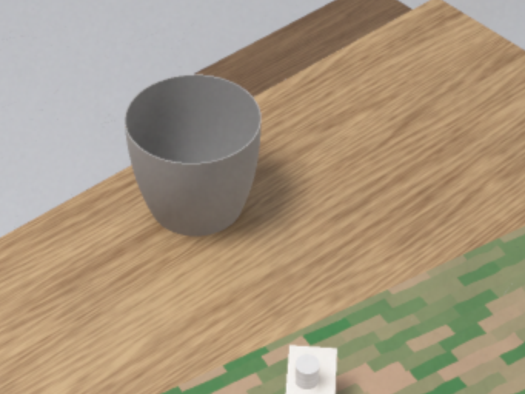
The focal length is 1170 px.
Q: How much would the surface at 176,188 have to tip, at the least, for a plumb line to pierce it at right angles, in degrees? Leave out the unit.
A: 85
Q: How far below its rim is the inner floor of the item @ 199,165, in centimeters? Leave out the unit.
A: 10.4
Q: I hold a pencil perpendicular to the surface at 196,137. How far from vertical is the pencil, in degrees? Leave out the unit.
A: 78
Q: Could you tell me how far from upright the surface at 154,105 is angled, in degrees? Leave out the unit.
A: 3
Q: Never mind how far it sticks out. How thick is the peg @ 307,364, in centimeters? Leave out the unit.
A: 1.9
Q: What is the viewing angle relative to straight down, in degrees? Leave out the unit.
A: 45
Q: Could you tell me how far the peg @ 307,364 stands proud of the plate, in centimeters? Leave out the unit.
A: 2.0
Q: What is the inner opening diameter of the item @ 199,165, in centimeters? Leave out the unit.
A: 11.9
